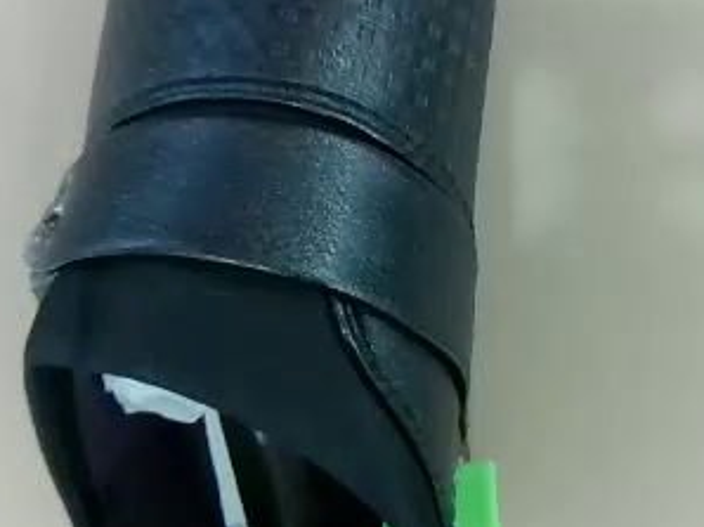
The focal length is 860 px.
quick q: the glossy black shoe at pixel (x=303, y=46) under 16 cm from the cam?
Yes
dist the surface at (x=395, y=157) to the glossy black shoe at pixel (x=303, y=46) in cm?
Somewhere around 2.0 cm.
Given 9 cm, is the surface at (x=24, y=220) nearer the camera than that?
No
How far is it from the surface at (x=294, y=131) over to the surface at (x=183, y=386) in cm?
Roughly 3.6 cm.
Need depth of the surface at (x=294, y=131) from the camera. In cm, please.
Estimated at 11.1 cm.
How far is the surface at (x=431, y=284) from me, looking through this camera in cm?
Close to 11.6 cm.
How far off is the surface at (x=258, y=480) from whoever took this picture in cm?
I'd estimate 13.9 cm.
